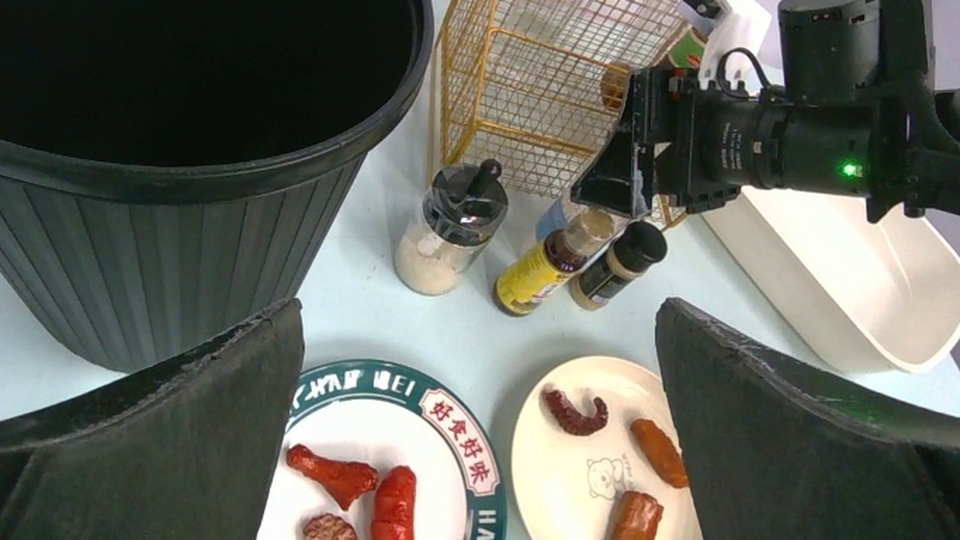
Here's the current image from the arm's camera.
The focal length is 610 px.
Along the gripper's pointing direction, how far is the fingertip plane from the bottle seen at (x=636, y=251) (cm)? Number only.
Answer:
23.9
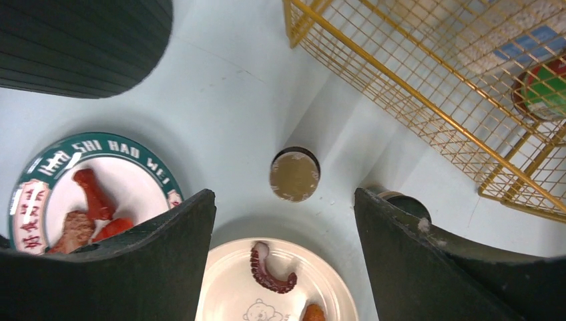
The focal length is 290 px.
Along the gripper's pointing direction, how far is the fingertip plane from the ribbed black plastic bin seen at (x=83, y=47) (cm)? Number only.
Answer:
12.1
